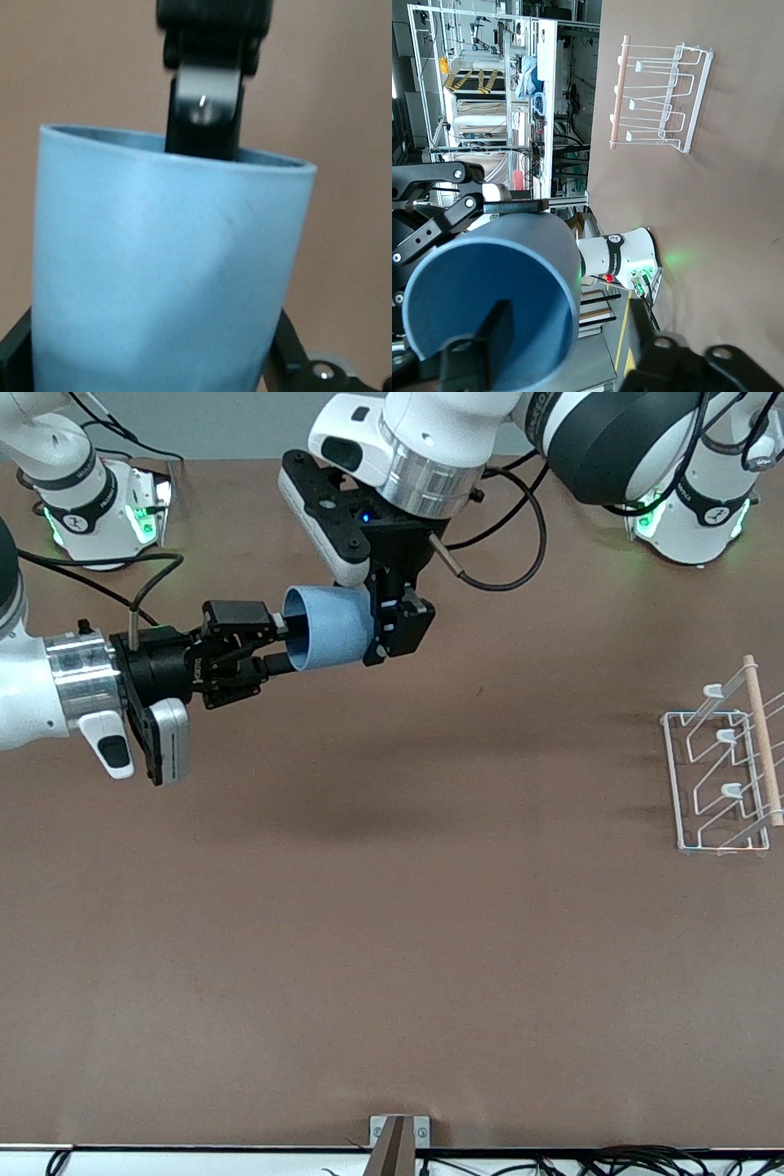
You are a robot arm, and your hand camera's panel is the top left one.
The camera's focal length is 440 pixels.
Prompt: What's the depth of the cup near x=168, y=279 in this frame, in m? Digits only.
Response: 0.101

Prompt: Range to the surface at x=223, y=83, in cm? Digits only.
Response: 12.6

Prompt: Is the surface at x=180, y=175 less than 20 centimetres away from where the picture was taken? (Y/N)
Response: Y

